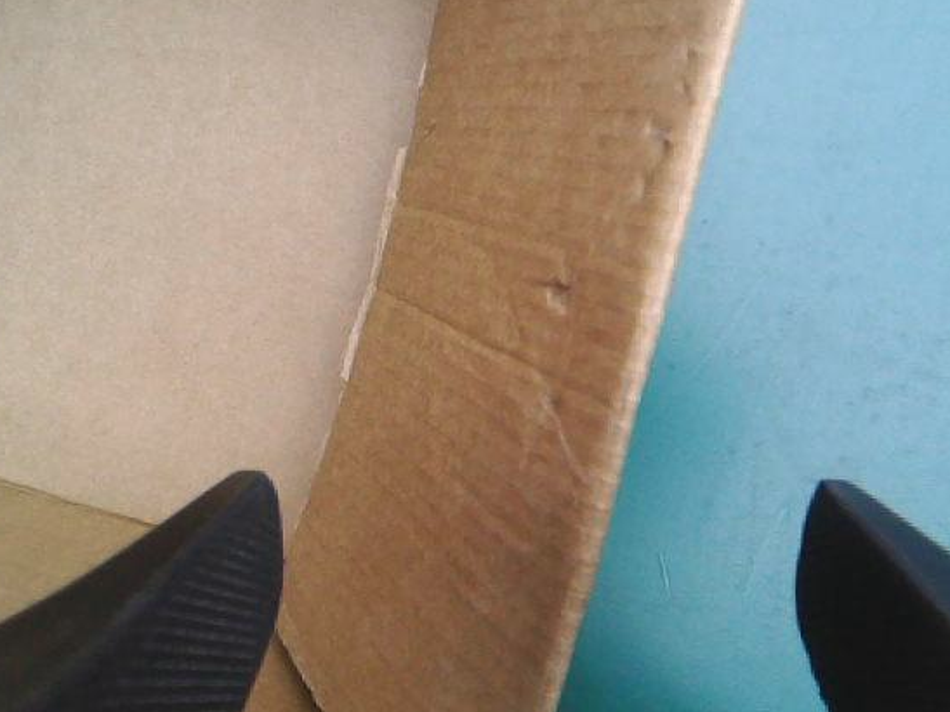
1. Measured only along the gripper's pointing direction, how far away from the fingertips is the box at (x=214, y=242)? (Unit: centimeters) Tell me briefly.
Along the tool axis, the box at (x=214, y=242) sits beyond the tool tip by 12.4 centimeters.
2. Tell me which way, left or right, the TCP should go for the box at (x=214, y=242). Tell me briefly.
In this image, the box at (x=214, y=242) sits on the gripper's left.
